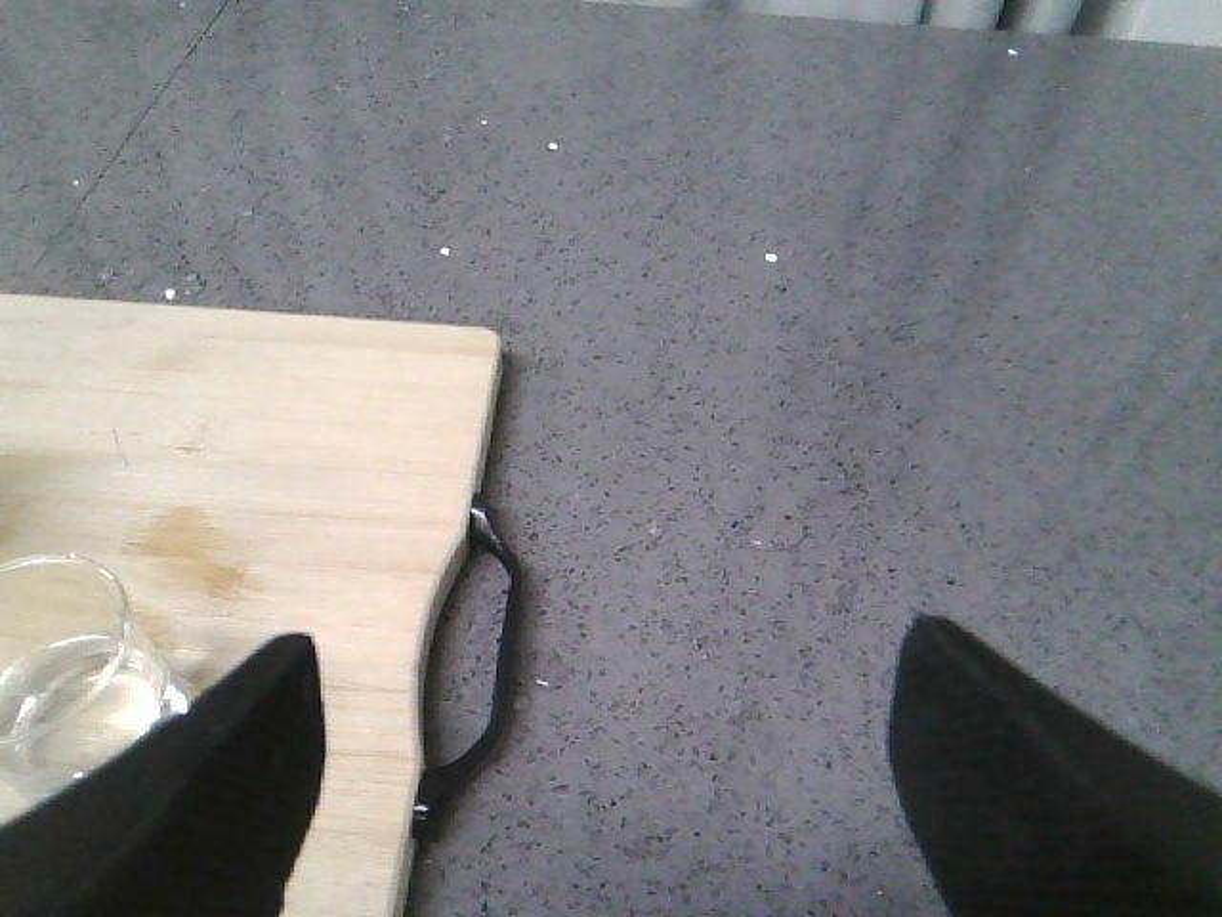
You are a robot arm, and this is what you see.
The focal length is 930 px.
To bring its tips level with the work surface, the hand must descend 17.1 cm.
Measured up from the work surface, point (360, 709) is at 1.9 cm.
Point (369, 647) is 1.9 cm above the work surface.
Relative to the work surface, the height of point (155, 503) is 1.8 cm.
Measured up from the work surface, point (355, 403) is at 1.8 cm.
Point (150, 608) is 1.8 cm above the work surface.
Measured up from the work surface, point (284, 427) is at 1.8 cm.
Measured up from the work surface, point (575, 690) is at 0.0 cm.
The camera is 28.1 cm above the work surface.
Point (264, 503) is 1.8 cm above the work surface.
